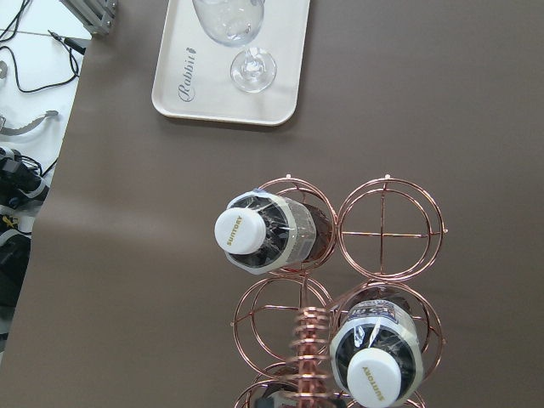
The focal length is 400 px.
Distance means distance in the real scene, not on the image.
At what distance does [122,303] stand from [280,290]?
228mm

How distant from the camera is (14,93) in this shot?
2.481 ft

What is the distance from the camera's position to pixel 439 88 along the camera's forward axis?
1.773 ft

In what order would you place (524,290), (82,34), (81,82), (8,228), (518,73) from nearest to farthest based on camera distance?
(524,290)
(518,73)
(81,82)
(8,228)
(82,34)

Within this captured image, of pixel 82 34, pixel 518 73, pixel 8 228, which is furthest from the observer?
pixel 82 34

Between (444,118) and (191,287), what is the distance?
0.417 m

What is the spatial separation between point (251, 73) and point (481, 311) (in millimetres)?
448

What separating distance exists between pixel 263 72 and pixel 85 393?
1.719 feet

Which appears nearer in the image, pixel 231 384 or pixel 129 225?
pixel 231 384

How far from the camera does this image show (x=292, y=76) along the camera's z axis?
1.872 feet

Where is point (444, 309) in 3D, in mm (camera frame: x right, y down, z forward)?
(221, 132, 505)

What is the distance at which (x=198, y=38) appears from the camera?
0.599m

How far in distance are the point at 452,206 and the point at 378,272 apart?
13.0 cm

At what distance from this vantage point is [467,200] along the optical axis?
518 mm

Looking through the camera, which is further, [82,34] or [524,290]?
[82,34]

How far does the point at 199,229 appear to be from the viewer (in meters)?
0.564

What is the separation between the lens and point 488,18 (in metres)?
0.542

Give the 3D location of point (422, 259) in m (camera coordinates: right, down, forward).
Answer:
(0.195, 0.069, 0.514)

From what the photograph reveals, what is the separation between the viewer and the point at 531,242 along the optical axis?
1.641ft

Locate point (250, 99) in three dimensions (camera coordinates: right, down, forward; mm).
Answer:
(-32, -156, 575)

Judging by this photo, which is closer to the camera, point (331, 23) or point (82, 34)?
point (331, 23)

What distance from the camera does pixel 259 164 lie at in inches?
22.20

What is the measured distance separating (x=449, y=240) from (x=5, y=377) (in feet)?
2.164
